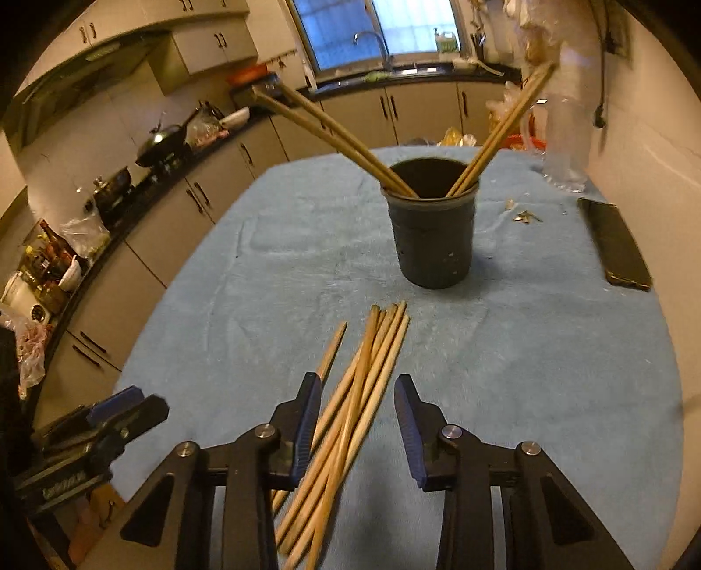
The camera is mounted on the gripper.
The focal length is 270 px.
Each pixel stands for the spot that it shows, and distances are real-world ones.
So how far is the spot at pixel (296, 265) from the spot at pixel (258, 291)? Reply in plain English. I'd say 5.5 cm.
Find the real distance, not the image one, between the spot at pixel (178, 198) and the spot at pixel (444, 335). Reply in plain English. Just about 114.6 cm.
From where this photo was taken, how far away is the spot at pixel (262, 165)? Reply in plain English. 130.8 cm from the camera.
In this picture, how far from the camera is the spot at pixel (572, 315)? Reply in plain English. I'd estimate 18.8 cm.
Where along the depth axis is the spot at pixel (444, 335), counting from the camera? Reply in plain English. It's roughly 21.5 cm from the lens.
Is the spot at pixel (258, 291) more distant from the camera than 69 cm? No
